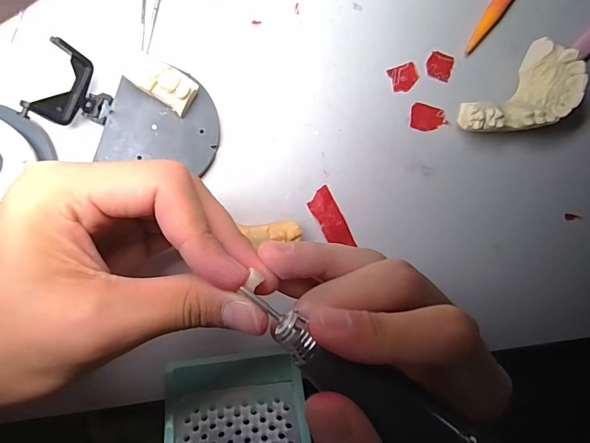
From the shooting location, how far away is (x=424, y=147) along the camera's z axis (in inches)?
9.27

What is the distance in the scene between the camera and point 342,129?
0.753 feet

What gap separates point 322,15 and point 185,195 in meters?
0.155

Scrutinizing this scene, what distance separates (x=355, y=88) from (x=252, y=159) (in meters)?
0.073

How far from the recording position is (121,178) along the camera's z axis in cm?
12.7

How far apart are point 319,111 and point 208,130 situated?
6.6 centimetres

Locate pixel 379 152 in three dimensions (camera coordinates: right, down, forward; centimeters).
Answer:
(4.9, -4.1, 23.1)

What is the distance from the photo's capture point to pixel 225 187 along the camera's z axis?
223 millimetres

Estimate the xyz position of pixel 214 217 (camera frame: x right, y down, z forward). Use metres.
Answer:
(-0.032, -0.002, 0.148)

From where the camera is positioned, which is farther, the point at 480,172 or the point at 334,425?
the point at 480,172

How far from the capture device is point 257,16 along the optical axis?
0.221m

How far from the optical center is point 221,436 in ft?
0.662

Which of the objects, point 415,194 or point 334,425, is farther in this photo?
point 415,194

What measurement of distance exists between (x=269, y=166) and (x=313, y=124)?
1.43 inches

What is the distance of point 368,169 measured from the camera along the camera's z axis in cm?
23.1

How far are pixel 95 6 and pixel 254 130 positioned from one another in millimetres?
110

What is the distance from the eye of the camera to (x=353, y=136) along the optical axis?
230 millimetres

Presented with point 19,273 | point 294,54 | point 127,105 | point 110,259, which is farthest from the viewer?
point 294,54

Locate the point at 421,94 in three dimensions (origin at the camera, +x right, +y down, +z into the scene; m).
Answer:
(0.075, -0.076, 0.234)

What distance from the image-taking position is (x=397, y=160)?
233 millimetres

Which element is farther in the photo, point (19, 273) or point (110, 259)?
point (110, 259)

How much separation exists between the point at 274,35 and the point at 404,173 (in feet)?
0.365

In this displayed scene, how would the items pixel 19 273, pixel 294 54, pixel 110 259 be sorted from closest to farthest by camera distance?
pixel 19 273 < pixel 110 259 < pixel 294 54
